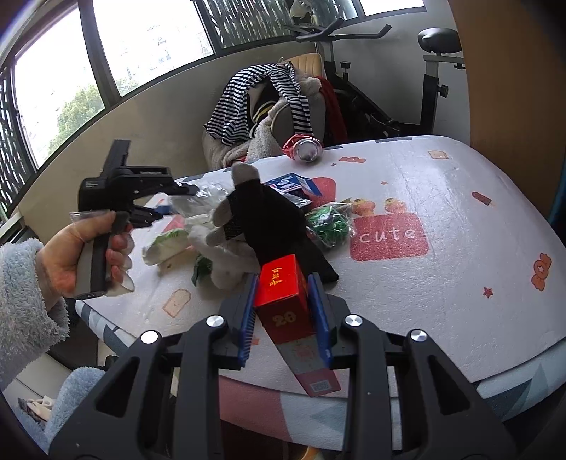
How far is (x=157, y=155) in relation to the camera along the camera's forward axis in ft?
3.317

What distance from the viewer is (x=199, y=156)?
1.137m

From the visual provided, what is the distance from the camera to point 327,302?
0.294ft

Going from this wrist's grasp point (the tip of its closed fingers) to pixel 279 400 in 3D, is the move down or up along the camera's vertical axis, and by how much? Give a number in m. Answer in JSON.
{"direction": "down", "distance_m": 0.107}

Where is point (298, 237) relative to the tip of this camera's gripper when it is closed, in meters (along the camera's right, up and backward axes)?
(0.015, 0.025, -0.107)

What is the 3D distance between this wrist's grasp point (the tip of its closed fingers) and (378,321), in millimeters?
102

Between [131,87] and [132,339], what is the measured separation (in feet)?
4.578

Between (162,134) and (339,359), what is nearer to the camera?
(339,359)

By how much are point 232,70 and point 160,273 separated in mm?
1209

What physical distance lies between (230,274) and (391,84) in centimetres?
127.3

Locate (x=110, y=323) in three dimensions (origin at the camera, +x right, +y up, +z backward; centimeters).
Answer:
(-30.1, -16.9, -26.3)

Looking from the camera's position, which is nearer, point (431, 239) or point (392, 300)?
point (392, 300)

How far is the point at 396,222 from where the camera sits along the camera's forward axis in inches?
9.94

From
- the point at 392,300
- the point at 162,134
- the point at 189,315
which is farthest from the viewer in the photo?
the point at 162,134

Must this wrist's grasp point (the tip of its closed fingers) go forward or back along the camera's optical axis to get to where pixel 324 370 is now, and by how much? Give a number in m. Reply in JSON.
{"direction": "back", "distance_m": 0.023}

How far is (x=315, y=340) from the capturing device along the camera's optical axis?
3.90 inches

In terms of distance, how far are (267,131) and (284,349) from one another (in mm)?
707

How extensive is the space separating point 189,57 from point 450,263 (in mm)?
1576

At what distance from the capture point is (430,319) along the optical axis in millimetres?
146

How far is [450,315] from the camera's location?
5.47 inches

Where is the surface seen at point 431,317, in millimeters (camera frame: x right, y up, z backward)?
(130, -79, -147)

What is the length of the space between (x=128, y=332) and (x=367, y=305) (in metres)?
0.327

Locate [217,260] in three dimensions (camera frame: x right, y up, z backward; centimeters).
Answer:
(-7.3, -3.7, -23.1)

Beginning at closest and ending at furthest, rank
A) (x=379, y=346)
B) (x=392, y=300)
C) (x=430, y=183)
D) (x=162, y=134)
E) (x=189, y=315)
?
(x=379, y=346), (x=392, y=300), (x=189, y=315), (x=430, y=183), (x=162, y=134)

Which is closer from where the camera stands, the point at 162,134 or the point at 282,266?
the point at 282,266

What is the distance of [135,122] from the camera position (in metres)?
0.870

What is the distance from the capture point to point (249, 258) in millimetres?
236
